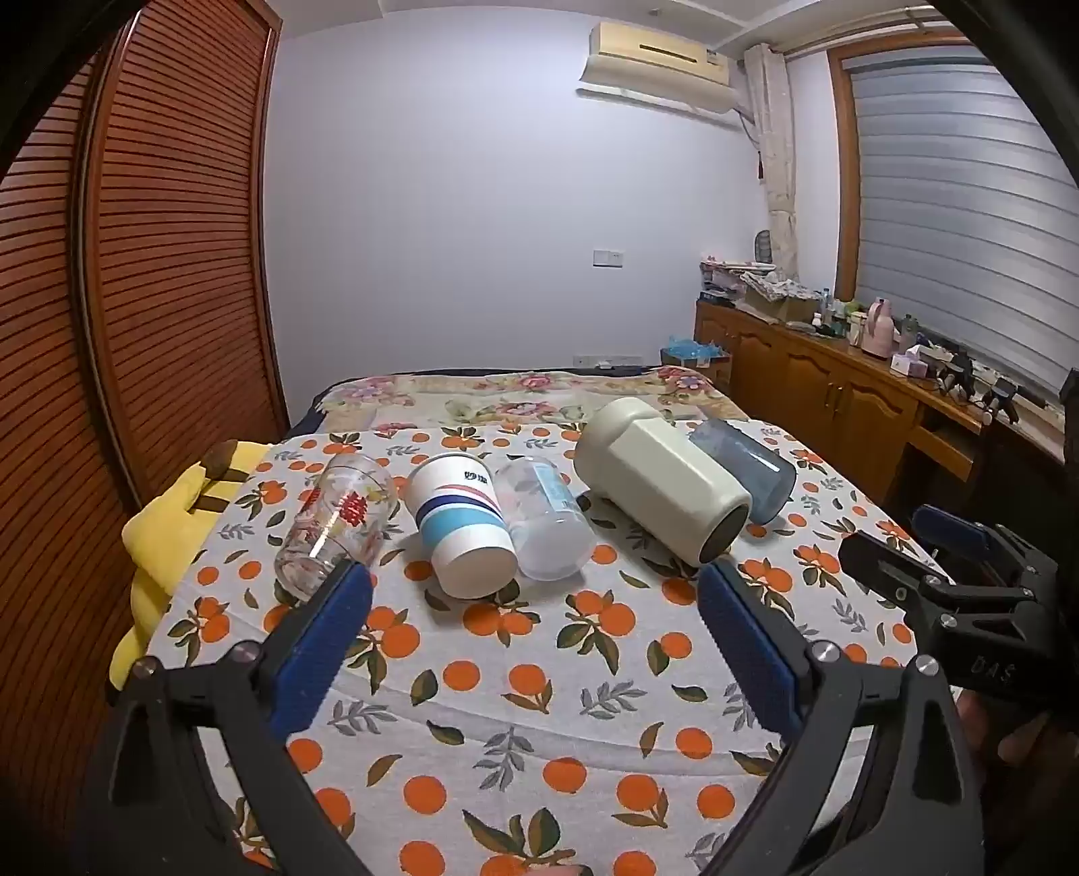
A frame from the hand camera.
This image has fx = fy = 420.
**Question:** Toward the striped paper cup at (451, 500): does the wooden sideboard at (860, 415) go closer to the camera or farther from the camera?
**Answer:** closer

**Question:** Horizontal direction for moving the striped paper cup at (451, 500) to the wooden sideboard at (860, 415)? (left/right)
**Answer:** right

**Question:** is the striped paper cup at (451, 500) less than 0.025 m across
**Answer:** no

